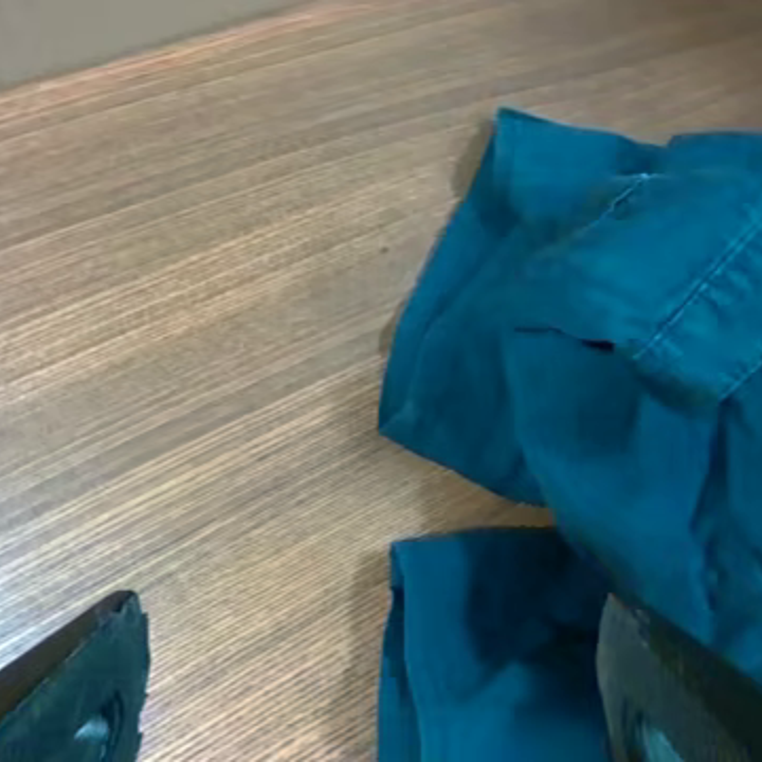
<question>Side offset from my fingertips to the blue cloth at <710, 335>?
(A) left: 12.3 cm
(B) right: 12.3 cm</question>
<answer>B</answer>
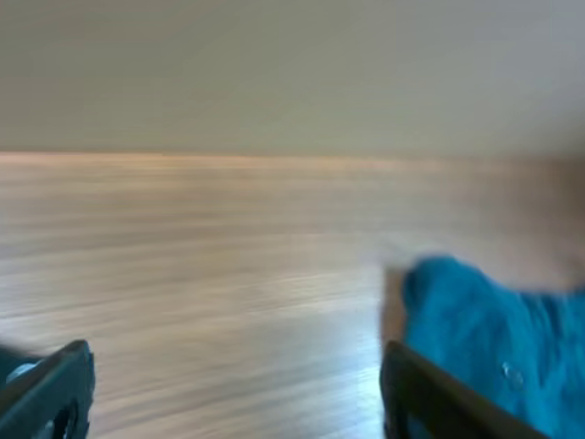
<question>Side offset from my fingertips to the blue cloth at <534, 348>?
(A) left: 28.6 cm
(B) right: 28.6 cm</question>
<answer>B</answer>
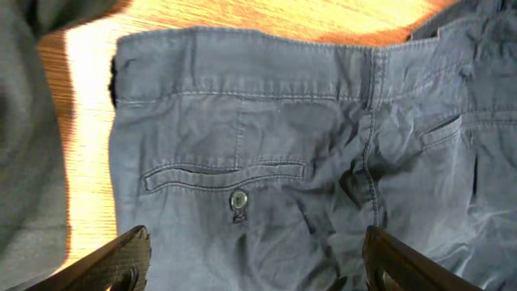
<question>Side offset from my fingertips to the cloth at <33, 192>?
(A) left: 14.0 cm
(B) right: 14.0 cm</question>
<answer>A</answer>
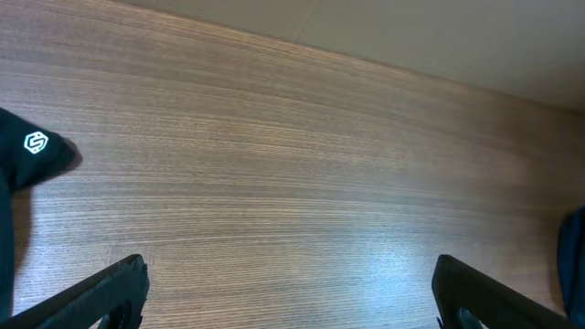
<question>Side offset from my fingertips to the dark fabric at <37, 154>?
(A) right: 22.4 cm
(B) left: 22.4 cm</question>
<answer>B</answer>
